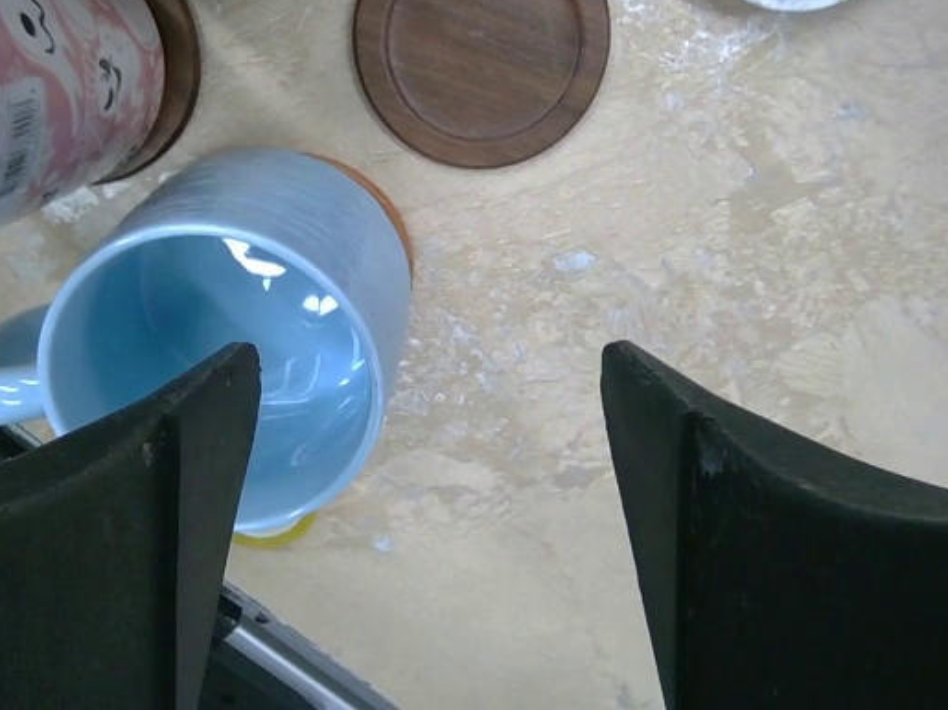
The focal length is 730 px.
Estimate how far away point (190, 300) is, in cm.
26.8
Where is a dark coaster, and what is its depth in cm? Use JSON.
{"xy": [483, 21], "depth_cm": 25.0}
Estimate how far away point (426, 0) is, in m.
0.247
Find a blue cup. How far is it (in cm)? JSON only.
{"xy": [148, 309], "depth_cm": 25.4}
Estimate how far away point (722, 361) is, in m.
0.303
